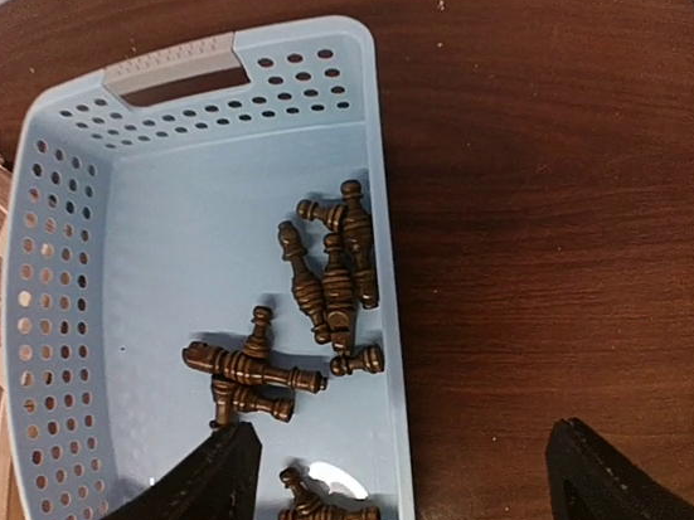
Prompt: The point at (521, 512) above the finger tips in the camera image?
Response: no

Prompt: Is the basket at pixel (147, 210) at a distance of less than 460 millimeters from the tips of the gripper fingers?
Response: yes

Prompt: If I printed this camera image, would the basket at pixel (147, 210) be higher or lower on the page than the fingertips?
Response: higher

